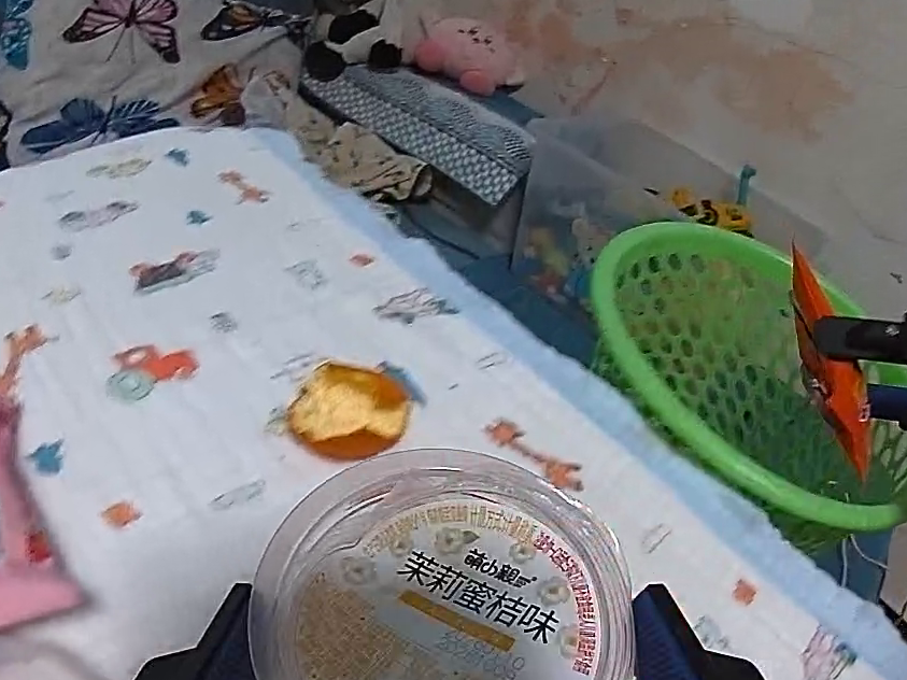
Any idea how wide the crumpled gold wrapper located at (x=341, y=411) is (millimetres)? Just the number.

48

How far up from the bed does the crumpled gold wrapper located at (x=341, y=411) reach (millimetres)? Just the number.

23

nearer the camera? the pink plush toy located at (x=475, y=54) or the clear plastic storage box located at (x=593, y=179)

clear plastic storage box

